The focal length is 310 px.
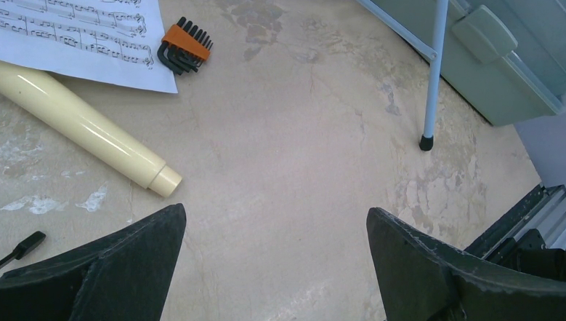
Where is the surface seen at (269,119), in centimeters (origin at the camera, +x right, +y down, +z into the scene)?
(-1.6, -5.1, 39.0)

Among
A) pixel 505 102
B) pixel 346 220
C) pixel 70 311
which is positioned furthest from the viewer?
pixel 505 102

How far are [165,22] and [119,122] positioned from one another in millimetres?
136

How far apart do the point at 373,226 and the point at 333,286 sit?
0.257 metres

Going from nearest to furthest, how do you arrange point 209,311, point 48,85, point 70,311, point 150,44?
1. point 70,311
2. point 48,85
3. point 209,311
4. point 150,44

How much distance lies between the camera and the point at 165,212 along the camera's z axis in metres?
0.127

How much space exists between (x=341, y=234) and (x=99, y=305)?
0.334 meters

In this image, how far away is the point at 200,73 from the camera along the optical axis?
0.365 meters

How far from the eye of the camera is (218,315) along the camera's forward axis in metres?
0.299

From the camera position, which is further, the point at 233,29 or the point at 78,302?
the point at 233,29

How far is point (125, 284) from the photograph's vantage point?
3.73 inches

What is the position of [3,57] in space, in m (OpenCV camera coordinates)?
(-0.214, -0.079, 0.244)

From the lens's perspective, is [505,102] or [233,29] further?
[505,102]

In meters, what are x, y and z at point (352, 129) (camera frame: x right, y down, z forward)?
(0.099, -0.044, 0.448)

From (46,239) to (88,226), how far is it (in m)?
0.030

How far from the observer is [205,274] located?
305 millimetres

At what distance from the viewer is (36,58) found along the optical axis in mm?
257

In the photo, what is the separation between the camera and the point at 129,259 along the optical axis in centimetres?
9.7

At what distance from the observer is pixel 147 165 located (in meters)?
0.281

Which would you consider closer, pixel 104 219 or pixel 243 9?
pixel 104 219

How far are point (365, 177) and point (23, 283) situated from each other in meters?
0.406

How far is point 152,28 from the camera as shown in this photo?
35.2 cm

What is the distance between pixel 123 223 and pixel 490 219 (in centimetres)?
56.7
